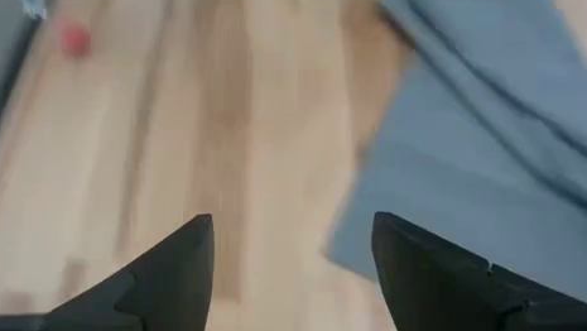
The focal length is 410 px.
Query: between point (196, 86) and point (166, 259) which is further from camera
Result: point (196, 86)
Query: Estimate the camera's range to point (178, 129). Round it. Don't use digits.
Result: fourteen inches
Query: Tell me how far into the scene point (62, 259) sits, measured from the camera. Round it. Don't use digits.
Result: twelve inches
Query: Point (106, 215) — depth? Round it. Don't use digits.
Result: twelve inches
Query: point (125, 282) or point (225, 17) nearer to camera
Result: point (125, 282)
Query: Measure point (166, 259) to point (225, 17), straight line. Round it. Don't use digits.
Result: fifteen inches
